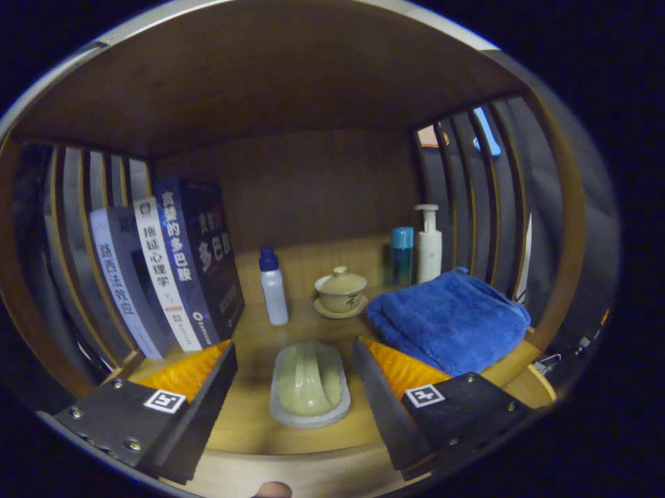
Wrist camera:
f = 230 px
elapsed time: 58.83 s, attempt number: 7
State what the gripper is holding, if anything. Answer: Nothing
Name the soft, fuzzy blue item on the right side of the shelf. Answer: A folded towel
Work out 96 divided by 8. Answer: 12
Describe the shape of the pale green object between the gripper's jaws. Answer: It is a rounded oval with a raised ridge along its middle.
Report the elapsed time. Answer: 58.83 s
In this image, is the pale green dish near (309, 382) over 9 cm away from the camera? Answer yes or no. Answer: Yes
